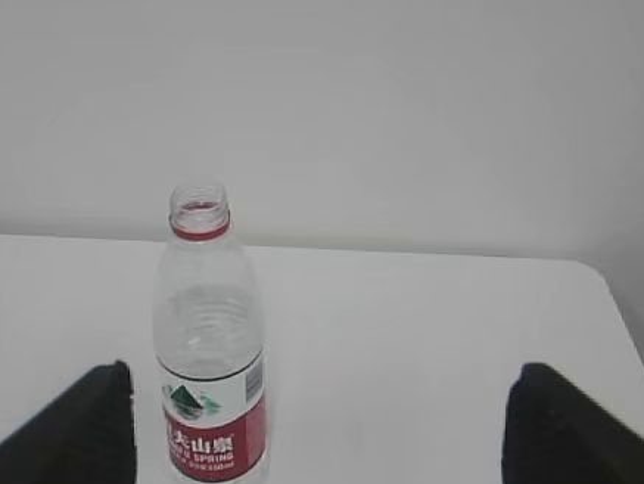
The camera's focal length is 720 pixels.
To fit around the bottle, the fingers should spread 5.9 cm.
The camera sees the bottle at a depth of 39.4 cm.
